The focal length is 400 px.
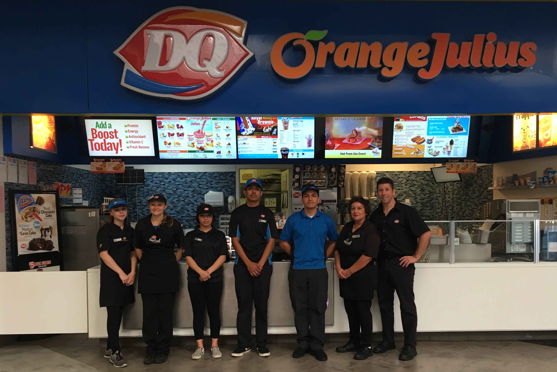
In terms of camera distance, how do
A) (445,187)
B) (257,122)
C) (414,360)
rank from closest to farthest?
(414,360)
(257,122)
(445,187)

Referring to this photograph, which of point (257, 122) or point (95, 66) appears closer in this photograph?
point (95, 66)

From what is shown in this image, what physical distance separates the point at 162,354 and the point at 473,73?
3978 millimetres

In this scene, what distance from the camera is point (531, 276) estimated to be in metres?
4.01

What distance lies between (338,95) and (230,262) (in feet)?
6.46

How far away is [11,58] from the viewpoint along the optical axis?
3.83 meters

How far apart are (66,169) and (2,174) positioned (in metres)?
1.63

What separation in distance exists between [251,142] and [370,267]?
2882 mm

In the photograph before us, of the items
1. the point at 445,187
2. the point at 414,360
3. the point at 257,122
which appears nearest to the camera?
the point at 414,360

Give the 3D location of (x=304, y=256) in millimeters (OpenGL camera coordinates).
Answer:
(237, -638, -3656)

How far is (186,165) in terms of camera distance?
6.86 m

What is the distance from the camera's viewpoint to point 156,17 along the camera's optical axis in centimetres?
383

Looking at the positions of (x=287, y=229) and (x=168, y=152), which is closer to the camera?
(x=287, y=229)

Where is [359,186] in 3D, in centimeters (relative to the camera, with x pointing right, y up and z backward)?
(132, -1, -658)

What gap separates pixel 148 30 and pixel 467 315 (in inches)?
164

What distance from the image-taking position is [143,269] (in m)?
3.57

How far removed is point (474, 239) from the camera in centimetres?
414

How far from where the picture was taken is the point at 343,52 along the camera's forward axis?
392 cm

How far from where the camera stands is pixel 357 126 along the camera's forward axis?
5.86m

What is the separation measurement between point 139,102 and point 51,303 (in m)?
2.17

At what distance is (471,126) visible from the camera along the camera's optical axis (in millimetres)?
5969

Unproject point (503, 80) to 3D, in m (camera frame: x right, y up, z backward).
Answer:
(2.23, 1.04, -4.00)

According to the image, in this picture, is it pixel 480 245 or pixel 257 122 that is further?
pixel 257 122
